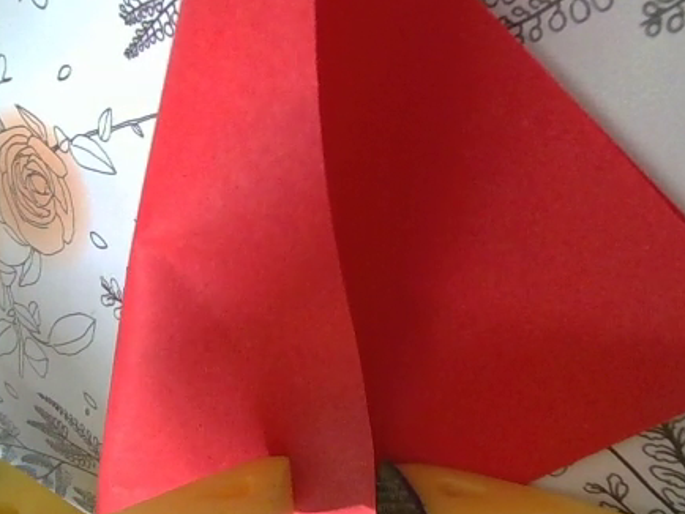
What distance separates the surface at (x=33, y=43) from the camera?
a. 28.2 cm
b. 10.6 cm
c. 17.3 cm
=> b
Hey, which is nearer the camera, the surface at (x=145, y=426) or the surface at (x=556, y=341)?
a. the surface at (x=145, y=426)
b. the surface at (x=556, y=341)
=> b
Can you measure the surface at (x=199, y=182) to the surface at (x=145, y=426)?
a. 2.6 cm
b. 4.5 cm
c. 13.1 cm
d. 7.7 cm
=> b
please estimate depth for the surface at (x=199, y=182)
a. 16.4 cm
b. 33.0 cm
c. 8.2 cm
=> c
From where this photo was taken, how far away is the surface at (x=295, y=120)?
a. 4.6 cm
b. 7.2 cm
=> b
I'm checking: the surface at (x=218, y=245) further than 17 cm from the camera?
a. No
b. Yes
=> a
